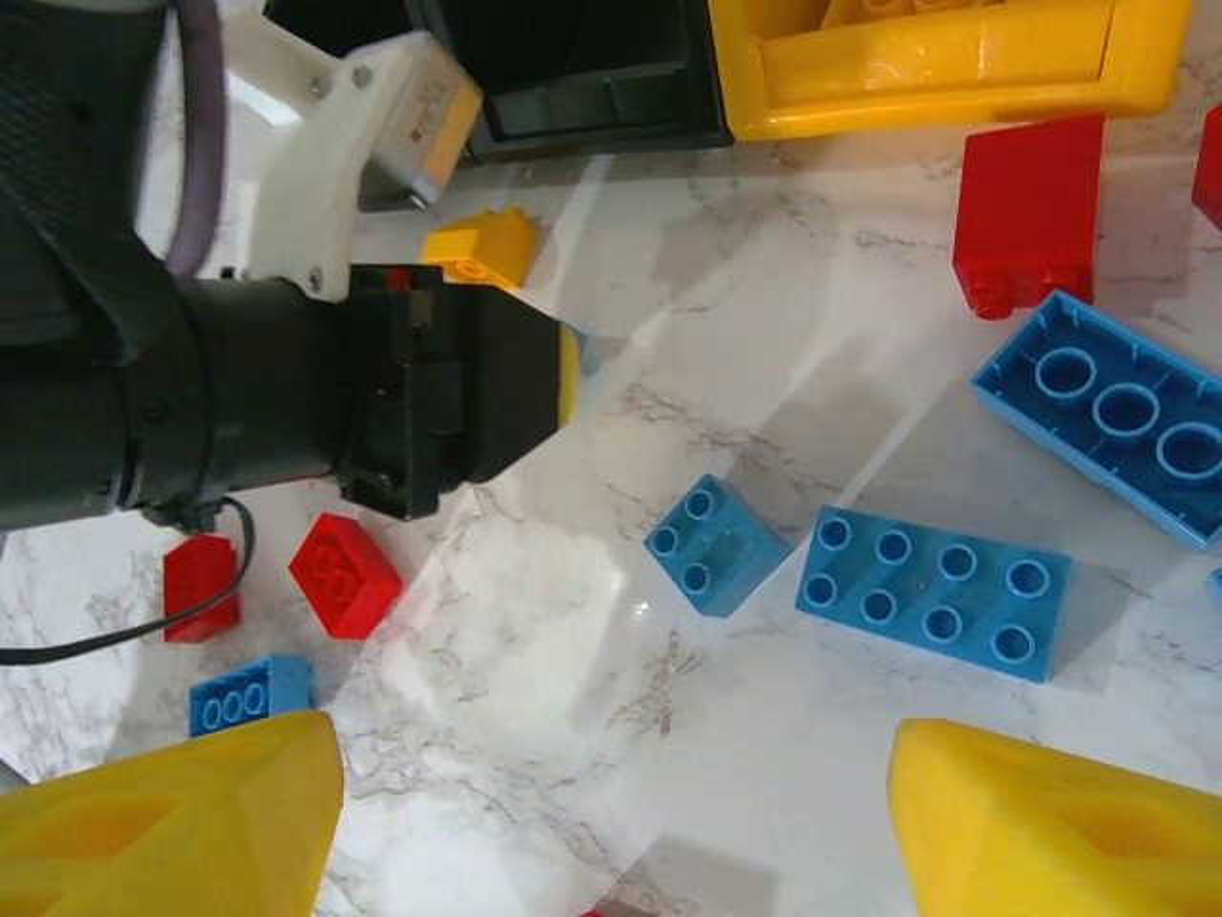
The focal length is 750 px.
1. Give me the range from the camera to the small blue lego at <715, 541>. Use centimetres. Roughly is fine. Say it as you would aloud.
twenty-three centimetres
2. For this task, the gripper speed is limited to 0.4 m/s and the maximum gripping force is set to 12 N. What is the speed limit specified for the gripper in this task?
0.4 m/s
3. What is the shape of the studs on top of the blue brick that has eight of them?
Round
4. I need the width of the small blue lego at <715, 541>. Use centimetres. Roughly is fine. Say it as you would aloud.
four centimetres
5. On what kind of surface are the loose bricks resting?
They are resting on a white surface with a grey, marble-like vein pattern.
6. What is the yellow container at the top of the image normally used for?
It is normally used for storing and sorting small items.
